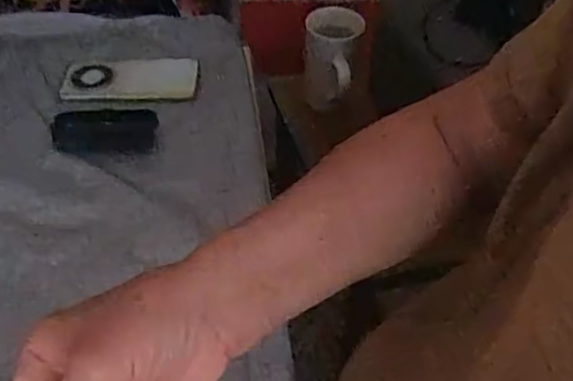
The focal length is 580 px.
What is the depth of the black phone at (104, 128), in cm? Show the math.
Edge pixels: (50, 131), (156, 130)
Physical span parallel to the image plane ≈ 11.3 cm
Apparent span = √((156 - 50)² + (131 - 130)²) = 106 px
Depth = focal length · physical span / apparent span = 580 · 11.3 / 106 = 61.8 cm
